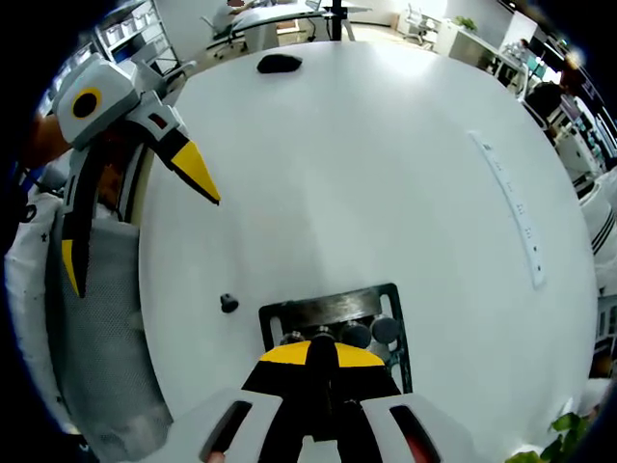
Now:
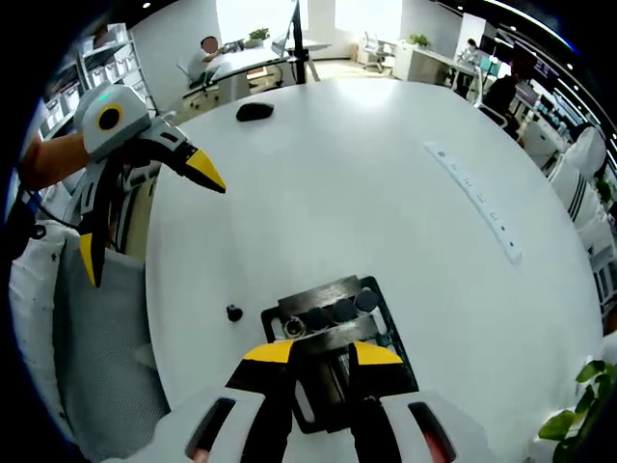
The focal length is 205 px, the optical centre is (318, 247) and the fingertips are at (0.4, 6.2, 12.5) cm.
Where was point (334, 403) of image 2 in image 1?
[329, 415]
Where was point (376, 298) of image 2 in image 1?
[396, 327]
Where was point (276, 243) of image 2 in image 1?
[286, 228]
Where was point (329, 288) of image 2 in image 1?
[343, 301]
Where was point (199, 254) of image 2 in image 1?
[195, 230]
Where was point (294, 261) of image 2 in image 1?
[305, 257]
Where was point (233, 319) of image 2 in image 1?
[227, 310]
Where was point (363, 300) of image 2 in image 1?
[382, 331]
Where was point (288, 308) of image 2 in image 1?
[294, 316]
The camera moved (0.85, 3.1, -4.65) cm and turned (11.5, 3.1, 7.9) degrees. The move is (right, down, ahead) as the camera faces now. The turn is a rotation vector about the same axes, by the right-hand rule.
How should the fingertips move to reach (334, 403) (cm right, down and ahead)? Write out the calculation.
Match in image 1: (329, 415)
Lens distortion: too large to triangulate
Depth ≈ 15.4 cm
Right of the camera ≈ 1.5 cm
Down from the camera ≈ 14.9 cm
Offset = (right, down, depth) - fingertips = (1.5, 14.9, 15.4) - (0.4, 6.2, 12.5) = (1.1, 8.7, 2.9) cm
Between the fingers? no
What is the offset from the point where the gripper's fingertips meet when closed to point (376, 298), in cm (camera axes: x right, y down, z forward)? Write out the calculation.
Match in image 1: (396, 327)
Lens distortion: too large to triangulate
Depth ≈ 16.2 cm
Right of the camera ≈ 4.8 cm
Down from the camera ≈ 4.2 cm
Offset = (right, down, depth) - fingertips = (4.8, 4.2, 16.2) - (0.4, 6.2, 12.5) = (4.4, -2.0, 3.7) cm
Between the fingers? no
